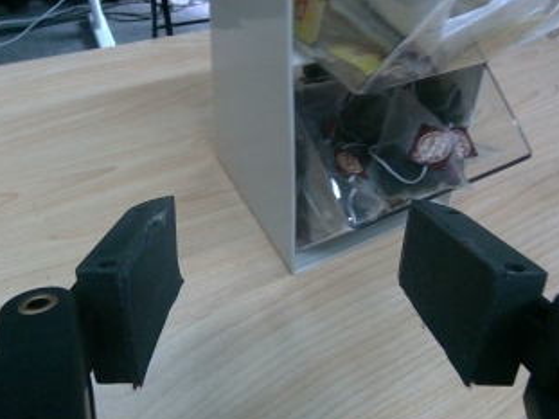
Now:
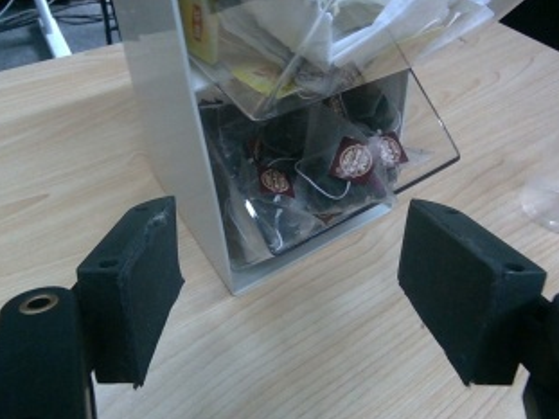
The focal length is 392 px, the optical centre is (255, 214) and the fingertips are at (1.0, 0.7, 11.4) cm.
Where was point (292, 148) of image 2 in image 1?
[364, 134]
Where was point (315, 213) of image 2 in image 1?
[385, 197]
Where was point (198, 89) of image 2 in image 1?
[295, 65]
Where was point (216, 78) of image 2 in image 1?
[314, 55]
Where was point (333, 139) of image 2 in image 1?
[408, 127]
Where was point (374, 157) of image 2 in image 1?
[452, 145]
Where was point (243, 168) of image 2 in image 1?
[322, 147]
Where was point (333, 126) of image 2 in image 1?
[408, 115]
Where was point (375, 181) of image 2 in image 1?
[451, 168]
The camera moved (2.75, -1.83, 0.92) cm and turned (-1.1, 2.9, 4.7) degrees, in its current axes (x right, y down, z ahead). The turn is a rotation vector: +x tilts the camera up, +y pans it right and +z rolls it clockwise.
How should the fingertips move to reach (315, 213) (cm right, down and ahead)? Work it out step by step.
In image 1: (385, 197)
Lens distortion: small
Without the rotation = (385, 197) rotated by (1.1, -2.9, -4.7) degrees = (361, 180)
Parallax in x = 361 - 315 = 46 px
Pixels from centre = 361 - 255 = 106 px
Depth = (focal length * move right - pixels from centre * move ahead) / parallax = (392 * 2.75 - 106 * 0.92) / 46 = (1078 - 97.52) / 46 = 980.48 / 46 = 21.3 cm
Right of the camera = (x - centre x) * depth / focal length = (315 - 255) * 21.3 / 392 = 3.3 cm
Down from the camera = (y - centre y) * depth / focal length = (213 - 214) * 21.3 / 392 = -0.1 cm
Offset = (right, down, depth) - fingertips = (3.3, -0.1, 21.3) - (1.0, 0.7, 11.4) = (2.3, -0.8, 9.9) cm
If I closed now, would that point be between the fingertips? no
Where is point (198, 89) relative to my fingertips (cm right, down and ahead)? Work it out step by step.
In image 1: (295, 65)
Lens distortion: small
Without the rotation = (295, 65) rotated by (1.1, -2.9, -4.7) degrees = (263, 55)
Parallax in x = 263 - 198 = 65 px
Pixels from centre = 263 - 255 = 8 px
Depth = (focal length * move right - pixels from centre * move ahead) / parallax = (392 * 2.75 - 8 * 0.92) / 65 = (1078 - 7.36) / 65 = 1070.64 / 65 = 16.5 cm
Right of the camera = (x - centre x) * depth / focal length = (198 - 255) * 16.5 / 392 = -2.4 cm
Down from the camera = (y - centre y) * depth / focal length = (89 - 214) * 16.5 / 392 = -5.3 cm
Offset = (right, down, depth) - fingertips = (-2.4, -5.3, 16.5) - (1.0, 0.7, 11.4) = (-3.4, -6.0, 5.1) cm
If I closed now, would that point be between the fingertips? no
